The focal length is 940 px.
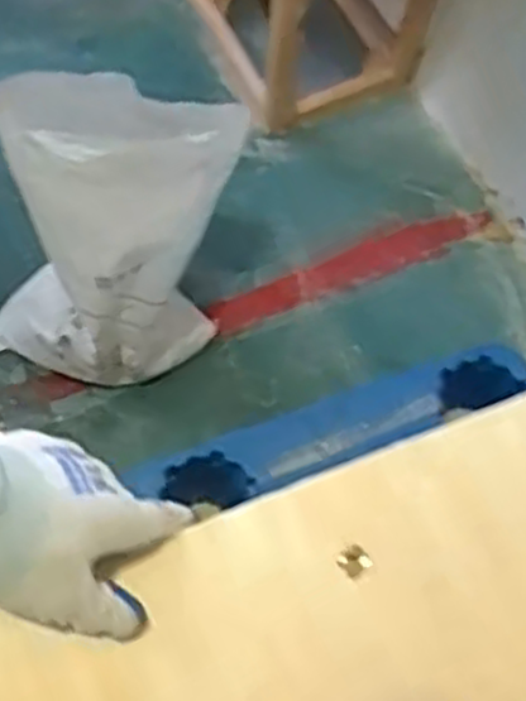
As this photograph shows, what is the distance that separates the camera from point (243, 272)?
1532 millimetres

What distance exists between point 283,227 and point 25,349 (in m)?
0.48

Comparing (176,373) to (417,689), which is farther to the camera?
(176,373)

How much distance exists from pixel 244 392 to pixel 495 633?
0.94m

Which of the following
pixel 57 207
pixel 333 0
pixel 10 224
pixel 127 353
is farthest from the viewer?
pixel 333 0

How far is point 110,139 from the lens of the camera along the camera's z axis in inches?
43.41

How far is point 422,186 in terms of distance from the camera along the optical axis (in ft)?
5.30

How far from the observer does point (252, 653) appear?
20.43 inches

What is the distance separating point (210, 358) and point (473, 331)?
0.42 m

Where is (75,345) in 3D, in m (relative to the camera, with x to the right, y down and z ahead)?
(-0.264, -0.007, 1.312)

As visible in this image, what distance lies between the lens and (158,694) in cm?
50.4

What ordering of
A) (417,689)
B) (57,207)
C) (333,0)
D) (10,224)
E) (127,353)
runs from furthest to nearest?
(333,0) → (10,224) → (127,353) → (57,207) → (417,689)

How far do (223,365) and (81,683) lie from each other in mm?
994

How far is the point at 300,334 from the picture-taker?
1.51 meters

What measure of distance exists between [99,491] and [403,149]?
128.7 cm

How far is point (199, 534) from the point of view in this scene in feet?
1.71

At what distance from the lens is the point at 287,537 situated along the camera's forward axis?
53.1 centimetres

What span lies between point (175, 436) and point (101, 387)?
138 millimetres

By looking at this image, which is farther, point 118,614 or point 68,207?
point 68,207

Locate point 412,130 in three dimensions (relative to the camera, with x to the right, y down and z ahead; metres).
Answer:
(0.260, -0.385, 1.655)

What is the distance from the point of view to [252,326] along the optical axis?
1.50 metres

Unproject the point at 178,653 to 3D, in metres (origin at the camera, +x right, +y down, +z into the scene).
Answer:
(-0.045, 0.162, 0.510)
